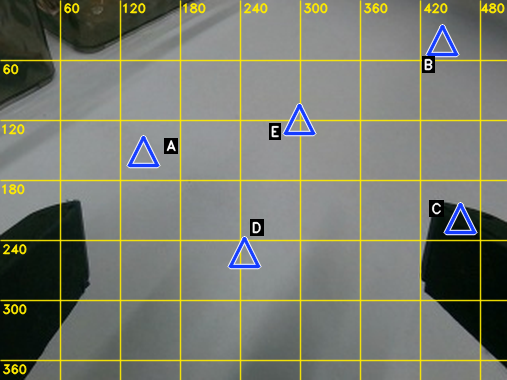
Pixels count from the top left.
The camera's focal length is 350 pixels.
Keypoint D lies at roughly 5.5 in from the camera.
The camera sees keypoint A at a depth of 6.3 in.
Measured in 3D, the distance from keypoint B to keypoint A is 10.6 in.
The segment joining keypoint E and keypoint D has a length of 3.6 in.
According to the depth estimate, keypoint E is 7.8 in from the camera.
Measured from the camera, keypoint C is 3.2 in away.
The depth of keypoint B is 11.6 in.
